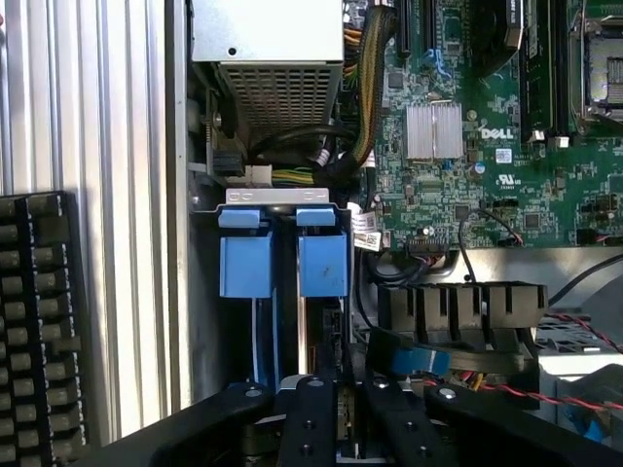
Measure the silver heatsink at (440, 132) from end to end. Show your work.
True size ≈ 4.6 cm
Opposite edges: (403, 134), (461, 132)
Size in pixels = √((461 - 403)² + (134 - 132)²) = 58 px
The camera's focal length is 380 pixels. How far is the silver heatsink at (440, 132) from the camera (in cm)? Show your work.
Distance from the camera = focal length × true size / size in pixels = 380 × 4.6 / 58 = 30.1 cm
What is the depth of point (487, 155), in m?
0.311
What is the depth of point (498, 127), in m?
0.311
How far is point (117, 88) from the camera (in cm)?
32.5
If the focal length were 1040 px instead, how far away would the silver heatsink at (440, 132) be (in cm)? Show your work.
Distance from the camera = focal length × true size / size in pixels = 1040 × 4.6 / 58 = 82.5 cm
